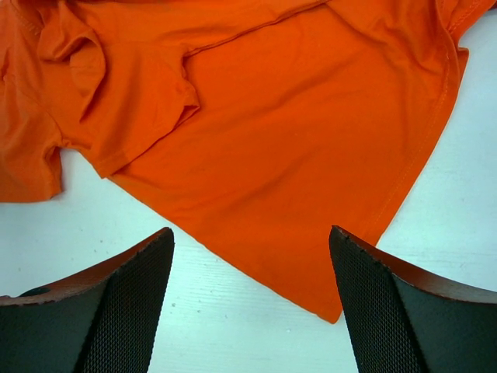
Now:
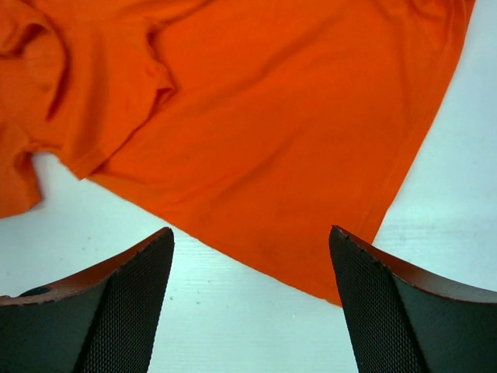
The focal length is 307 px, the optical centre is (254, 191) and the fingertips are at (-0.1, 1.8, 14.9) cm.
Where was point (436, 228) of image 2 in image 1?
[426, 257]
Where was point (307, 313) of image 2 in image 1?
[301, 328]
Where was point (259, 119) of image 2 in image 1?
[272, 142]
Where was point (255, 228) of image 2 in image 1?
[259, 241]
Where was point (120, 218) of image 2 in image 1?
[134, 219]
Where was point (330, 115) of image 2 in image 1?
[336, 145]
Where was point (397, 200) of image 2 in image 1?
[391, 228]
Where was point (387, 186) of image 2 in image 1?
[382, 213]
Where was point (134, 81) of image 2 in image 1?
[164, 96]
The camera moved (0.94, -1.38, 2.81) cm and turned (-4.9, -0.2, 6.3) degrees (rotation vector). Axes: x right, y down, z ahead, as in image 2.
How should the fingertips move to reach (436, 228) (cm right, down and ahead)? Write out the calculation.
Match in image 1: (426, 257)
Lens distortion: small
Without the rotation = (426, 257) rotated by (4.9, 0.2, -6.3) degrees = (430, 211)
Parallax in y = 211 - 228 = -17 px
Pixels from centre = 211 - 191 = 20 px
Depth = (focal length * move down - pixels from centre * move ahead) / parallax = (307 * (-1.38) - 20 * 2.81) / (-17) = (-423.66 - 56.2) / (-17) = -479.86 / (-17) = 28.2 cm
Right of the camera ~ 17.0 cm
Down from the camera ~ 3.5 cm
From the fingertips = (right, down, depth) - fingertips = (17.0, 3.5, 28.2) - (-0.1, 1.8, 14.9) = (17.1, 1.7, 13.3) cm
Is that point where the fingertips would close? no
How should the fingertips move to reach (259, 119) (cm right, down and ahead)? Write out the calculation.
Match in image 1: (272, 142)
Lens distortion: small
Without the rotation = (272, 142) rotated by (4.9, 0.2, -6.3) degrees = (266, 113)
Parallax in x = 266 - 259 = 7 px, too small to triangulate
Depth by eye ~ 30.4 cm
Right of the camera = (x - centre x) * depth / focal length = (259 - 254) * 30.4 / 307 = 0.5 cm
Down from the camera = (y - centre y) * depth / focal length = (119 - 191) * 30.4 / 307 = -7.1 cm
From the fingertips = (right, down, depth) - fingertips = (0.5, -7.1, 30.4) - (-0.1, 1.8, 14.9) = (0.6, -8.9, 15.5) cm
Is that point where the fingertips would close? no
